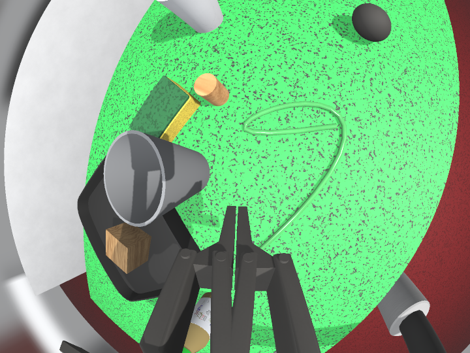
- Tell me if the tool tip is pointed at the sponge located at (165, 110) with no more than 0.046 metres of miss.
A. Yes B. No
- B
- Euclidean distance, fingertips → pixel (219, 89)?
A. 0.06 metres B. 0.26 metres C. 0.09 metres D. 0.15 metres
- D
- how far left right up down to get on the cup located at (196, 13)
A. right by 0.06 metres, up by 0.18 metres B. left by 0.06 metres, up by 0.18 metres C. right by 0.06 metres, down by 0.18 metres D. left by 0.06 metres, down by 0.18 metres
- B
- Which of the two, the ball located at (371, 24) or the cylinder located at (211, 89), is closer to the fingers of the gripper?
A. the ball B. the cylinder
- B
- What would it take, sideways and vertically, for the arm to point at the bottle located at (199, 325)?
A. left by 0.05 metres, down by 0.18 metres B. right by 0.05 metres, down by 0.18 metres C. left by 0.05 metres, up by 0.18 metres D. right by 0.05 metres, up by 0.18 metres
- A
- How far am I from the cup located at (144, 178), measured at the fingertips?
A. 0.15 metres B. 0.10 metres C. 0.23 metres
- A
- how much do i slide the jaws over and up or down so they're lined up on the block located at (127, 246)
A. left by 0.16 metres, down by 0.13 metres B. left by 0.16 metres, up by 0.13 metres C. right by 0.16 metres, up by 0.13 metres D. right by 0.16 metres, down by 0.13 metres
- A
